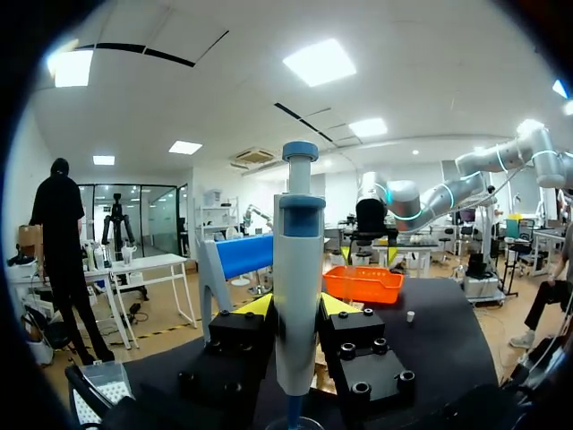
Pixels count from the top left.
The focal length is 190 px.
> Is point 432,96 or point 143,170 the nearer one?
point 432,96
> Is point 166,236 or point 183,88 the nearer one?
point 183,88
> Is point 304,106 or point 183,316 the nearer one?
point 183,316
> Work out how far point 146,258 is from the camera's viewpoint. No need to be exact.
approximately 152 cm
